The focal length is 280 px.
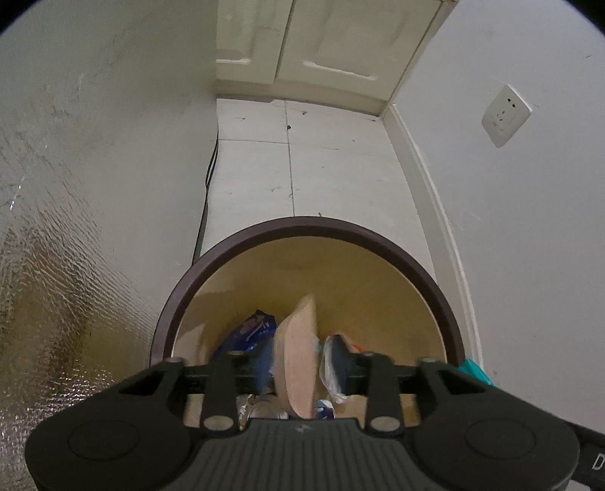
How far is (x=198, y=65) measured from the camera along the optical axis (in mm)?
345

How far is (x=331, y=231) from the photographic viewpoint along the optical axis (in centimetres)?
24.0

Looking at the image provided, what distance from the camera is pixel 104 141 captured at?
0.15 metres

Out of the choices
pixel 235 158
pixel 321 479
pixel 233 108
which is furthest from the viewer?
pixel 233 108

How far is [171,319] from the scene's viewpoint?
0.581 feet

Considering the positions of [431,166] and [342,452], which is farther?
[431,166]

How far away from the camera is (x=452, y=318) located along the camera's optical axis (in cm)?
22.5

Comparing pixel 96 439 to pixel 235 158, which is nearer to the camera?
pixel 96 439

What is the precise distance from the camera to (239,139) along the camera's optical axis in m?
0.61

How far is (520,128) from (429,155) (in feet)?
0.91

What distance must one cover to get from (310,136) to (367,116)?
25.6 cm

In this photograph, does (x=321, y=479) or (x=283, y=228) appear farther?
(x=283, y=228)

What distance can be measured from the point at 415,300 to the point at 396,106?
0.72 m

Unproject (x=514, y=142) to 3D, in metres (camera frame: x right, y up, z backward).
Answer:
(0.374, 0.235, -0.349)

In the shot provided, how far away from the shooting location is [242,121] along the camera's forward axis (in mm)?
642

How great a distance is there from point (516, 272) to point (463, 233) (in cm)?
15.4

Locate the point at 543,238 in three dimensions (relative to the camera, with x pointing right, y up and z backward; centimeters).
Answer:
(37.9, 5.9, -32.1)

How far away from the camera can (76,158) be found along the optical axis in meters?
0.12

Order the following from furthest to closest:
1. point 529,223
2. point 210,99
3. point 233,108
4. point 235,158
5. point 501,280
point 233,108
point 235,158
point 210,99
point 501,280
point 529,223

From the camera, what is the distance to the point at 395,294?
26.4 cm

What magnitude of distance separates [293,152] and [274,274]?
17.98 inches

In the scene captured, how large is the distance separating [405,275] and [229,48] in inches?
26.93

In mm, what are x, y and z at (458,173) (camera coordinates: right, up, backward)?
(332, 217, -506)
